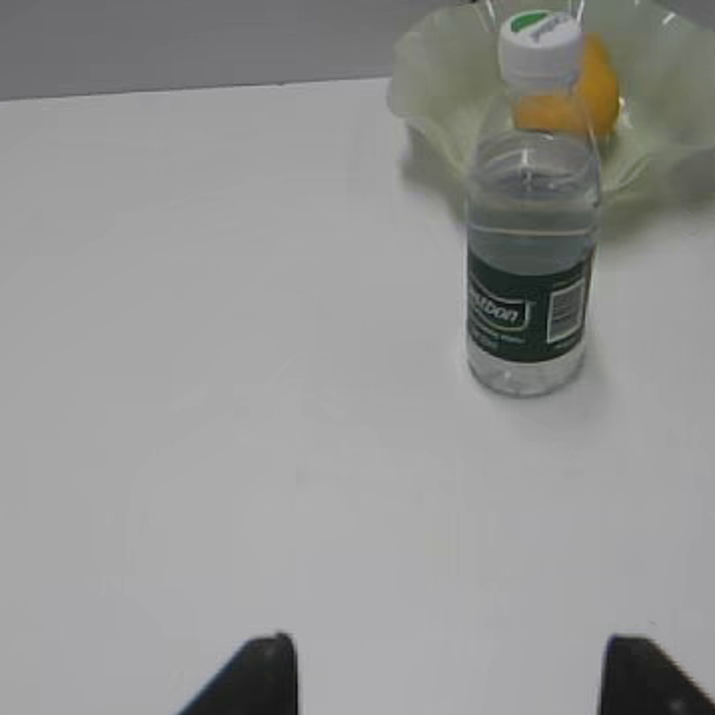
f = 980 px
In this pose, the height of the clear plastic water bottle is 17.1 cm.
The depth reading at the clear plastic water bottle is 40.0 cm.
